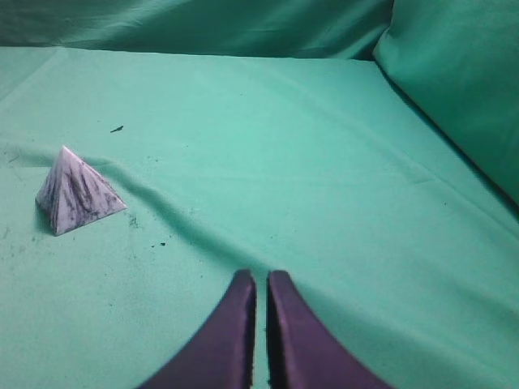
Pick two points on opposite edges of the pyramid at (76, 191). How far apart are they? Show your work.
Actual size ≈ 5.4 cm
Endpoints: (47, 214), (99, 173)
Size in the image = √((99 − 47)² + (214 − 173)²) = 66 px
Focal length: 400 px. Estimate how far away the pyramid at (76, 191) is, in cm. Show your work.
Depth = focal length × actual size / size in the image = 400 × 5.4 / 66 = 32.7 cm
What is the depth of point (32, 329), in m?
0.260
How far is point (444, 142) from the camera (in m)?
0.468
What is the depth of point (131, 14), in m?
0.669
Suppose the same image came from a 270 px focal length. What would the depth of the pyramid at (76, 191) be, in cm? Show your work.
Depth = focal length × actual size / size in the image = 270 × 5.4 / 66 = 22.1 cm
